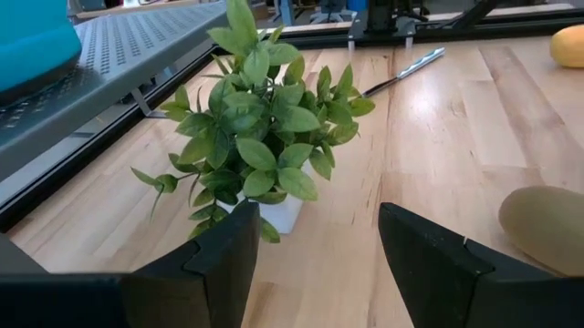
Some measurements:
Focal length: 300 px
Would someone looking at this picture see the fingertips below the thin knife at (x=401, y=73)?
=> Yes.
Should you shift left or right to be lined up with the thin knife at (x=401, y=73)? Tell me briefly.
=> right
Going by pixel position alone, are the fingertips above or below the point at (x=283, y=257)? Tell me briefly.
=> The fingertips appear above the point at (x=283, y=257) in the image.
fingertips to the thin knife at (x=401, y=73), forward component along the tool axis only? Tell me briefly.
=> 38.1 centimeters from the fingertips.
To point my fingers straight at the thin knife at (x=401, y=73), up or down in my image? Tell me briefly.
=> Up, as the camera sees it.
